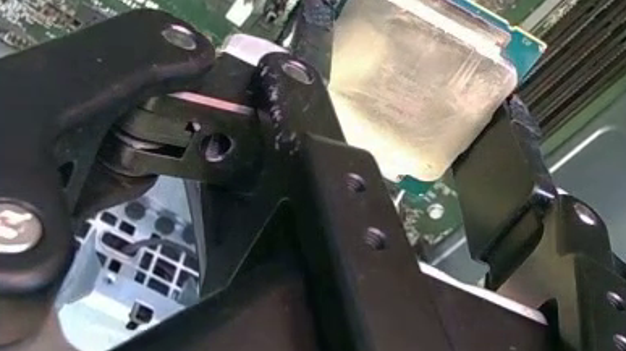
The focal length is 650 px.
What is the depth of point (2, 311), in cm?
5.7
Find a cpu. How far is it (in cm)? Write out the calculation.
Position in the image: (424, 81)
Edge pixels: (333, 32), (487, 122)
Size in pixels = sqrt((487 - 333)^2 + (122 - 32)^2) = 178 px
Real size ≈ 4.1 cm
Distance from the camera = focal length * real size / size in pixels = 650 * 4.1 / 178 = 15.0 cm
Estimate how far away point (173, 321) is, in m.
0.07
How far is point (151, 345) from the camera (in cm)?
6.1
